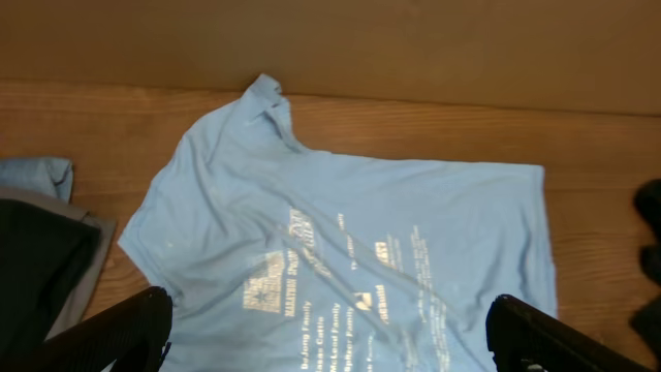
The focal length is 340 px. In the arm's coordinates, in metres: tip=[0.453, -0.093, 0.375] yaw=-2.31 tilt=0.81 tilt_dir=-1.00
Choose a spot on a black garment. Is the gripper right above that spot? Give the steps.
Black garment: pixel (37, 274)
Where the gripper would land: (255, 298)
Gap right in the image: about -0.210 m
Gap up in the image: about 0.020 m
Image right, in the arm's axes = (cos(yaw), sin(yaw)) = (cos(-2.31), sin(-2.31)) = (-0.674, -0.739)
Image up, in the arm's axes = (-sin(yaw), cos(yaw)) = (0.739, -0.674)
Move = gap right * image right + gap up * image up = -0.210 * (-0.674, -0.739) + 0.020 * (0.739, -0.674) = (0.156, 0.142) m
Target = tip + move = (0.453, -0.093) + (0.156, 0.142) = (0.609, 0.049) m
Distance to move = sqrt(0.156^2 + 0.142^2) = 0.211 m
Lined up (within 0.02 m)? 0.211 >= 0.02, so no
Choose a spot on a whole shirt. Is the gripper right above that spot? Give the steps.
Whole shirt: pixel (341, 238)
Where the gripper would land: (255, 298)
Gap right in the image: about 0.117 m
Gap up in the image: about 0.087 m
Image right, in the arm's axes = (cos(yaw), sin(yaw)) = (cos(-2.31), sin(-2.31)) = (-0.674, -0.739)
Image up, in the arm's axes = (-sin(yaw), cos(yaw)) = (0.739, -0.674)
Move = gap right * image right + gap up * image up = 0.117 * (-0.674, -0.739) + 0.087 * (0.739, -0.674) = (-0.015, -0.145) m
Target = tip + move = (0.453, -0.093) + (-0.015, -0.145) = (0.438, -0.238) m
Distance to move = sqrt((-0.015)^2 + (-0.145)^2) = 0.146 m
Lined up (within 0.02 m)? 0.146 >= 0.02, so no
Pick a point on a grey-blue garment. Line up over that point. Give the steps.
Grey-blue garment: pixel (38, 177)
Where the gripper would land: (255, 298)
Gap right in the image: about -0.255 m
Gap up in the image: about 0.129 m
Image right, in the arm's axes = (cos(yaw), sin(yaw)) = (cos(-2.31), sin(-2.31)) = (-0.674, -0.739)
Image up, in the arm's axes = (-sin(yaw), cos(yaw)) = (0.739, -0.674)
Move = gap right * image right + gap up * image up = -0.255 * (-0.674, -0.739) + 0.129 * (0.739, -0.674) = (0.267, 0.101) m
Target = tip + move = (0.453, -0.093) + (0.267, 0.101) = (0.720, 0.008) m
Distance to move = sqrt(0.267^2 + 0.101^2) = 0.285 m
Already lined up (within 0.02 m)? 0.285 >= 0.02, so no
